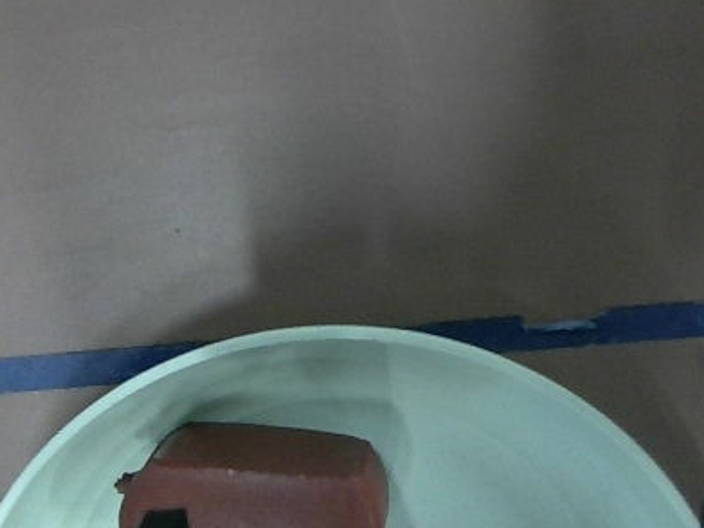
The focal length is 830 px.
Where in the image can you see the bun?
[263, 523]

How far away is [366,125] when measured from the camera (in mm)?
208

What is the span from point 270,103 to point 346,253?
0.042 meters

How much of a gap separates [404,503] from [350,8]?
128 mm

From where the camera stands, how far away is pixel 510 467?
8.42 inches

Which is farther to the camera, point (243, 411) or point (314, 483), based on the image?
point (243, 411)

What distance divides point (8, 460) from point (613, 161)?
0.592 feet

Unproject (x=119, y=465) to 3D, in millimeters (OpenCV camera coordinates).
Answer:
(-59, 52, 218)

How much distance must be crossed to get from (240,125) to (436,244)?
0.191 ft

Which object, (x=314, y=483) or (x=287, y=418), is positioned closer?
(x=314, y=483)

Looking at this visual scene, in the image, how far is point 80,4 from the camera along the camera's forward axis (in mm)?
204

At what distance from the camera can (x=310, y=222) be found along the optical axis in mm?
214

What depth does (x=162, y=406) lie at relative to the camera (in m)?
0.210

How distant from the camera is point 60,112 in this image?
211 millimetres

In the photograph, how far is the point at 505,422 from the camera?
0.208 meters

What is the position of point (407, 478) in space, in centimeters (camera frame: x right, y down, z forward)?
(1.5, 5.6, 22.2)

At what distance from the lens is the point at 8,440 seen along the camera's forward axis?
0.232 m
